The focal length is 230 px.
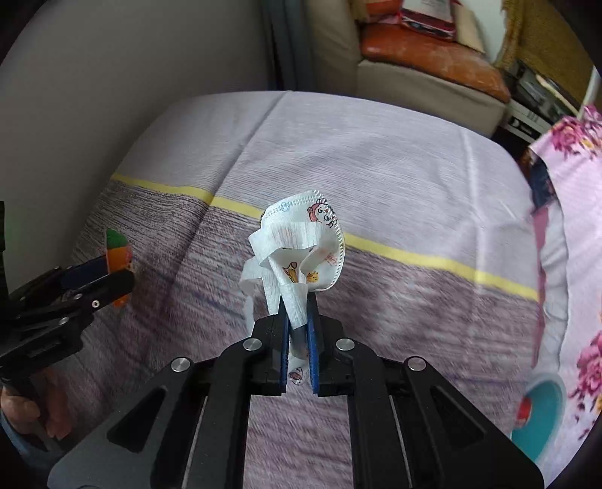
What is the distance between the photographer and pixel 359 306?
0.522 feet

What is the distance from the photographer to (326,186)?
0.669ft

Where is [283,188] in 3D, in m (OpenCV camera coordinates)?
(-0.012, -0.050, 0.208)

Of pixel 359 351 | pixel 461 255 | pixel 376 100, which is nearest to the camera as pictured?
pixel 359 351

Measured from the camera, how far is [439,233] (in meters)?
0.171

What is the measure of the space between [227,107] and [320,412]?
0.371 metres

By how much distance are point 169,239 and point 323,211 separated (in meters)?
0.151

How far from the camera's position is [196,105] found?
0.308 meters

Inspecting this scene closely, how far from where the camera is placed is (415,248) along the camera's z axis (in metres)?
0.170

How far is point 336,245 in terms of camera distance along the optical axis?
5.21 inches

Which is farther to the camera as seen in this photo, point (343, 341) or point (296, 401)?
point (296, 401)

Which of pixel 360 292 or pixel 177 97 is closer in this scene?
pixel 360 292

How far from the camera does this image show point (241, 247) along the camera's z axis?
0.189m

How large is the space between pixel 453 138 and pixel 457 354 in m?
0.240

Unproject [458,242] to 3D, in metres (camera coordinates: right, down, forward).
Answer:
(0.139, 0.000, 0.165)

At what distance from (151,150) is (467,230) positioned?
16.01 inches

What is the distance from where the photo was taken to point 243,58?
60.4 centimetres

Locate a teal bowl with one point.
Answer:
[542, 414]
